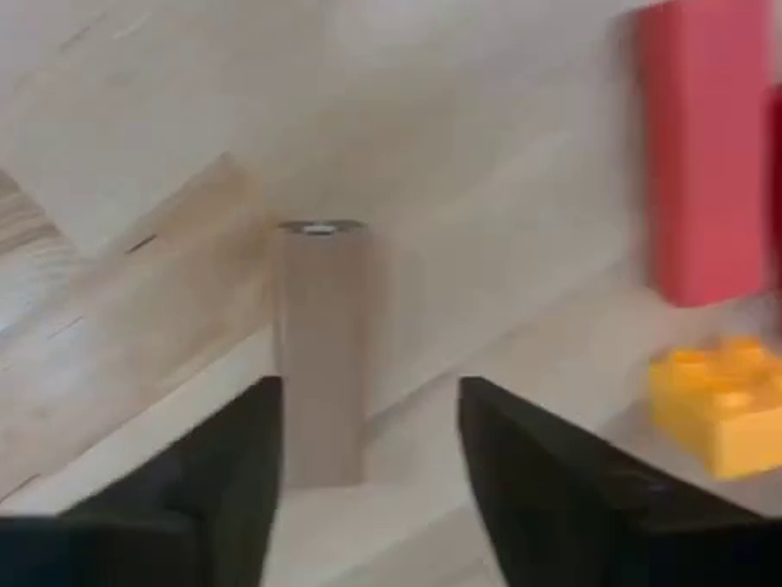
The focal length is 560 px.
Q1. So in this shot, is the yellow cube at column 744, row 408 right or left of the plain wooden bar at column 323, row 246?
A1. Right.

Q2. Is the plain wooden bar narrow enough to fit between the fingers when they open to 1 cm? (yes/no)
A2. No.

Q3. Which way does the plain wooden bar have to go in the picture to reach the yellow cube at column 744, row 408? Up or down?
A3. Down.

